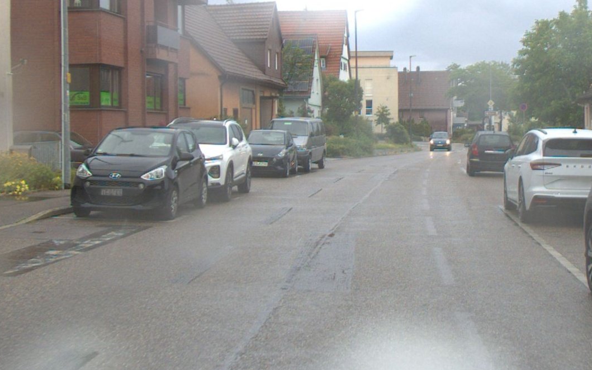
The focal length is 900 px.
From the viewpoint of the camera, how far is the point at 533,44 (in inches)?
2253

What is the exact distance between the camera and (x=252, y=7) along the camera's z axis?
55420 millimetres

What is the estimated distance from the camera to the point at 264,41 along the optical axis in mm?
53220

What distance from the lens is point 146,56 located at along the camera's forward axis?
1288 inches

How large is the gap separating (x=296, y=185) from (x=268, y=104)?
26.9 m

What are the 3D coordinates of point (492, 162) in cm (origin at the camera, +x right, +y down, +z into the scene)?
(702, -75, 3186)

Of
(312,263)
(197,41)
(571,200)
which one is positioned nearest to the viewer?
(312,263)

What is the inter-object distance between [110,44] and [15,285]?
2159 centimetres

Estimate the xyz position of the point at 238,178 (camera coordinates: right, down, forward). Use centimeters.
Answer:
(-127, -15, 2037)

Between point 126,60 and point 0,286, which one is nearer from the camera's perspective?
point 0,286

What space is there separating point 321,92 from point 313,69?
3.90m

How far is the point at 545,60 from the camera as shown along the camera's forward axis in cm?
5609

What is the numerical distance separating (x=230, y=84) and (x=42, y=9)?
1638 cm

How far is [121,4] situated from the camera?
30891mm

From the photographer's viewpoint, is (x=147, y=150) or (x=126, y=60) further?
(x=126, y=60)

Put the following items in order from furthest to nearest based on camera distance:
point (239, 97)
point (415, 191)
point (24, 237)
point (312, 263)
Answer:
point (239, 97) > point (415, 191) > point (24, 237) > point (312, 263)

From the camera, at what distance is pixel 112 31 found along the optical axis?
1181 inches

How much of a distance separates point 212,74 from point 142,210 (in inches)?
1128

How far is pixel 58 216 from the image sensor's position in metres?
15.2

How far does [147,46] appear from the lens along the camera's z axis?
32.9 metres

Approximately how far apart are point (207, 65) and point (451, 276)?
34244mm

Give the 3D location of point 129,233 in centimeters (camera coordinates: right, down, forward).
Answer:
(-242, 67, 1348)
